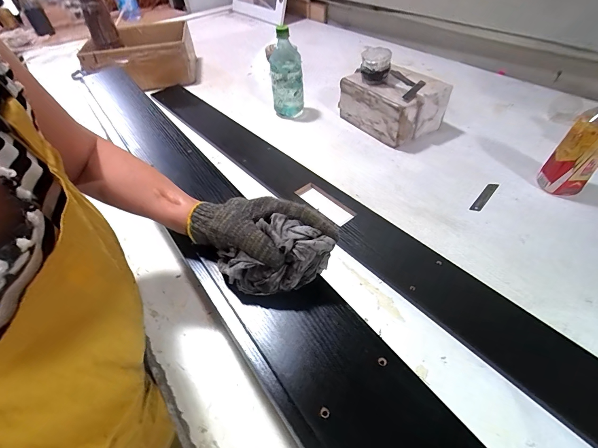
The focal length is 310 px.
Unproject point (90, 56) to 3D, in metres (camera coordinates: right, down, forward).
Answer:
(-0.622, -0.500, 0.932)

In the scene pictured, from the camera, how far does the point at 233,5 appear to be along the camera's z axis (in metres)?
1.703

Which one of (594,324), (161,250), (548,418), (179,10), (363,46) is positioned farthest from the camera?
(179,10)

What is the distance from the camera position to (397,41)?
1.153 metres

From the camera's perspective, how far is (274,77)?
0.790m

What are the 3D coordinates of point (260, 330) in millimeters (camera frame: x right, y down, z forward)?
(-39, 109, 312)

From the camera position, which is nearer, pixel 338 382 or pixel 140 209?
pixel 338 382

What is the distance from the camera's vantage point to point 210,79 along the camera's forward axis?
1108 mm

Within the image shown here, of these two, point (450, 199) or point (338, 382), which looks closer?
point (338, 382)

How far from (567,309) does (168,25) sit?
4.448ft

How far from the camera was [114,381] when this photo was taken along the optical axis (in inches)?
9.94

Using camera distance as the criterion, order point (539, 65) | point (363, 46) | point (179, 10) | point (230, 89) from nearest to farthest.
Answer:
point (539, 65)
point (230, 89)
point (363, 46)
point (179, 10)

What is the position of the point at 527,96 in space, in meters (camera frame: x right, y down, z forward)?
(0.602, -0.336, 0.813)

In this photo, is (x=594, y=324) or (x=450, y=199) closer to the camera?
(x=594, y=324)

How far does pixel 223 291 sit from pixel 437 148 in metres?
0.587

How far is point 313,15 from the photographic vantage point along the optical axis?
4.850ft

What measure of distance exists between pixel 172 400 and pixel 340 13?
152.4 centimetres

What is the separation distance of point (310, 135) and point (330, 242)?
1.841 ft

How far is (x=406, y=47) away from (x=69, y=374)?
51.63 inches

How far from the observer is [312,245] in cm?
29.9

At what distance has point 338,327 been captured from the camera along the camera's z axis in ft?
0.987

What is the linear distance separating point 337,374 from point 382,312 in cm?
18.7

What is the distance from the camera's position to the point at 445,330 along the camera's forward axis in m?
0.414
